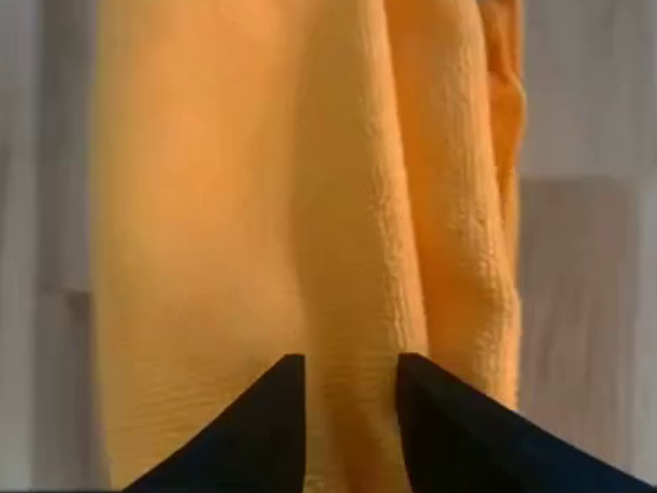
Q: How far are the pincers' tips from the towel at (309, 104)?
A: 69 mm
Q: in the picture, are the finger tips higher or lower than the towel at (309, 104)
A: lower
